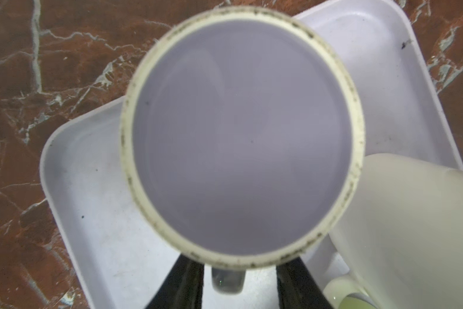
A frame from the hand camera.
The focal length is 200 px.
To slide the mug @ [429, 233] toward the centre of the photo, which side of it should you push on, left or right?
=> right
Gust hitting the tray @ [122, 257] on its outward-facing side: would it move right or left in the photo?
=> right
